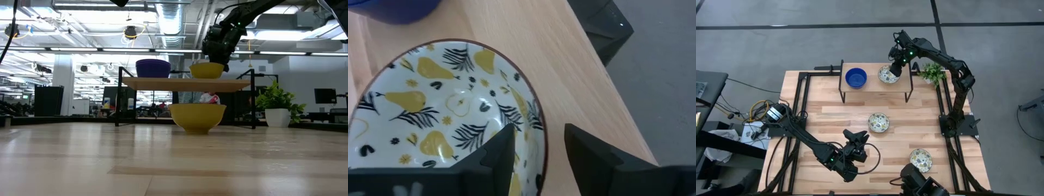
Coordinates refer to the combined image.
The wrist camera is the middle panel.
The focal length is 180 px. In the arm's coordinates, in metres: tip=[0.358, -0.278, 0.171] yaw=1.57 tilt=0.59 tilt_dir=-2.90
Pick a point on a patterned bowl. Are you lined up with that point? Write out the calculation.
Patterned bowl: at (446, 115)
Going straight down, the gripper lands at: (539, 128)
Error right in the picture ≈ -0.072 m
Error up in the picture ≈ 0.011 m
Picture right, in the arm's axes = (cos(yaw), sin(yaw)) = (cos(1.57), sin(1.57)) = (0.001, 1.000)
Picture up, in the arm's axes = (-sin(yaw), cos(yaw)) = (-1.000, 0.001)
Move = error right * picture right + error up * picture up = -0.072 * (0.001, 1.000) + 0.011 * (-1.000, 0.001) = (-0.011, -0.072) m
New position = tip + move = (0.358, -0.278) + (-0.011, -0.072) = (0.347, -0.350) m
Length of the move = sqrt((-0.011)^2 + (-0.072)^2) = 0.073 m
Lined up (within 0.02 m)? 0.073 >= 0.02, so no
